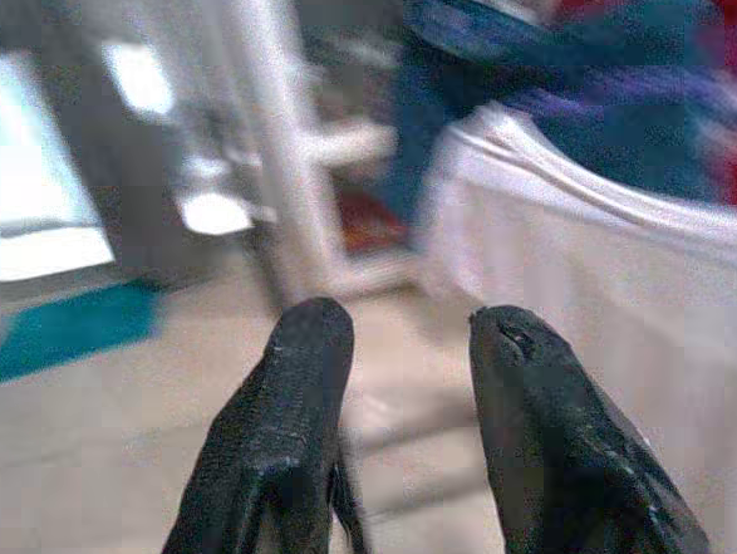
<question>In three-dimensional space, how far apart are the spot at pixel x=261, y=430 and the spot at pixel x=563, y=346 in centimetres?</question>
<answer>Roughly 4.4 centimetres.</answer>
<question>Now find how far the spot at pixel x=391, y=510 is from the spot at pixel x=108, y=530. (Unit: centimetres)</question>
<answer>Roughly 50.4 centimetres.</answer>
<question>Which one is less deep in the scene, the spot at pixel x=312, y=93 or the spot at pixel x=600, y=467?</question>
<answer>The spot at pixel x=600, y=467.</answer>
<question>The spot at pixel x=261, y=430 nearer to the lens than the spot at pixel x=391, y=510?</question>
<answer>Yes.</answer>
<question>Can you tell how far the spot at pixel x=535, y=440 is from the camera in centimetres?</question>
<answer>Roughly 6.7 centimetres.</answer>
